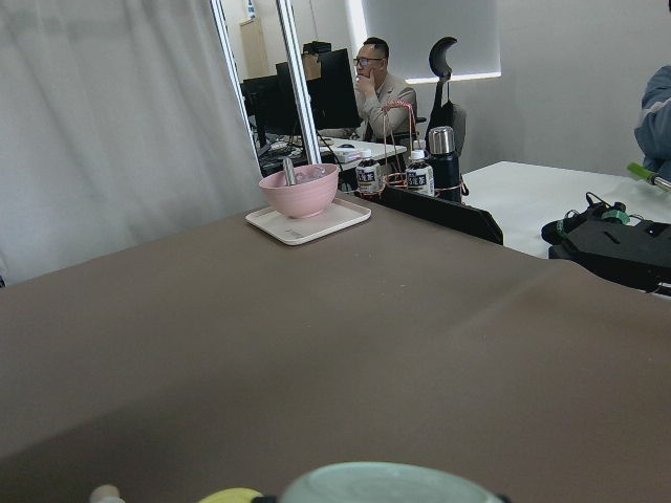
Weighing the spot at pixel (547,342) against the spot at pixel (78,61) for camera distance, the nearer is the spot at pixel (547,342).
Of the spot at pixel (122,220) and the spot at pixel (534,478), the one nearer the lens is the spot at pixel (534,478).
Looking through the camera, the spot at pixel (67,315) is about 90.5 cm away.
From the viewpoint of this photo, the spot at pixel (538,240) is 103.6 cm away.
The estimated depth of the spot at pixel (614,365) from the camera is 51.3 cm.
